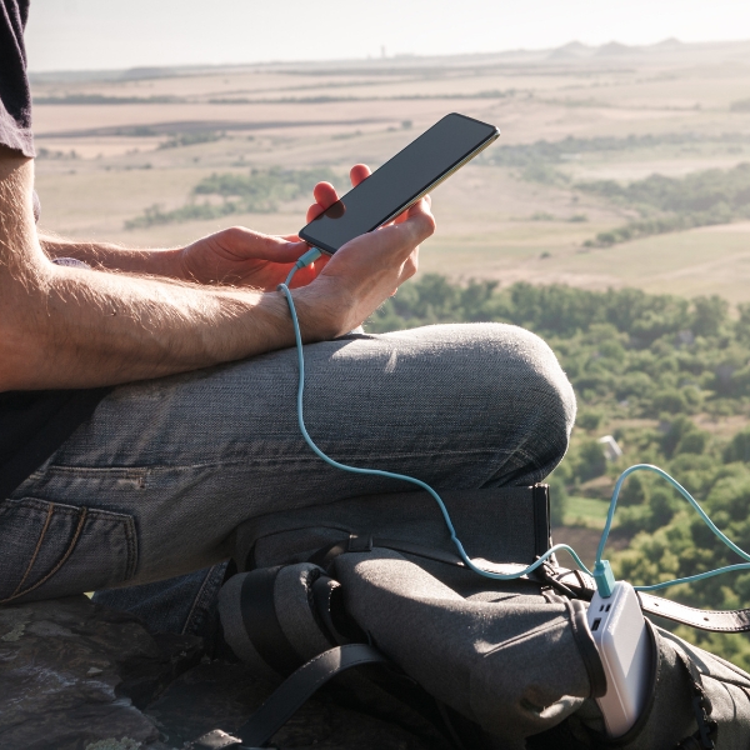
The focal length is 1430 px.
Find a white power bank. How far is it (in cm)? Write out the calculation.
Location: (621, 656)
Edge pixels: (618, 581), (625, 731)
Size in the image = √((625 − 618)² + (731 − 581)²) = 150 px
Actual size ≈ 9.4 cm
Depth = focal length × actual size / size in the image = 1430 × 9.4 / 150 = 89.6 cm
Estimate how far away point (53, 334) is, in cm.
91.6
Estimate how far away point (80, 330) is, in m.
0.933
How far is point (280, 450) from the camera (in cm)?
100.5
